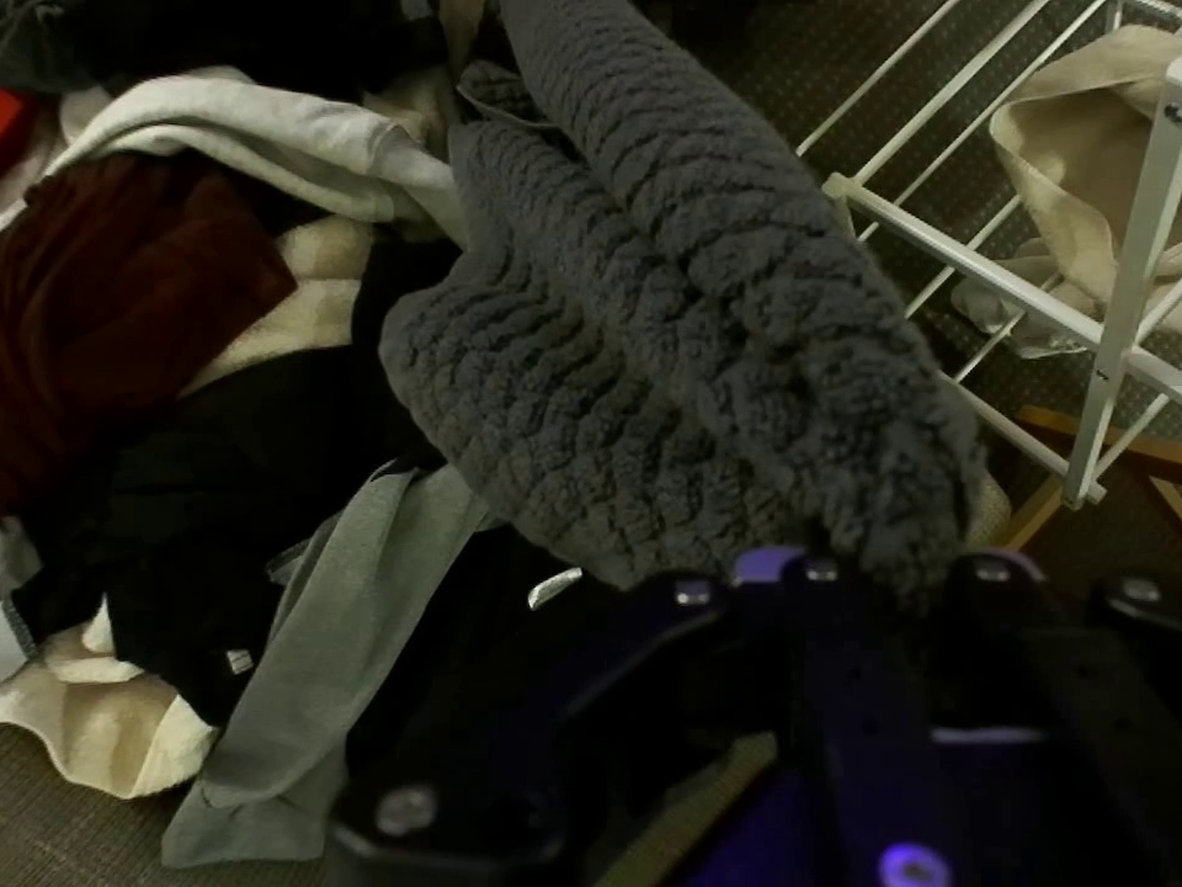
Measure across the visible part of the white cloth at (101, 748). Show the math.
True span ≈ 10.2 cm
Edges: (29, 667), (144, 795)
Apparent span = sqrt((144 - 29)^2 + (795 - 667)^2) = 172 px
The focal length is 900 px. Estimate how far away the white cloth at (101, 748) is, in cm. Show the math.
Distance = focal length * true span / apparent span = 900 * 10.2 / 172 = 53.4 cm
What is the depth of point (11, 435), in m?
0.490
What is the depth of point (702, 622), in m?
0.120
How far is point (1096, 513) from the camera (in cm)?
150.4
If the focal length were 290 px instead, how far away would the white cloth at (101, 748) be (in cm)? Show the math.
Distance = focal length * true span / apparent span = 290 * 10.2 / 172 = 17.2 cm
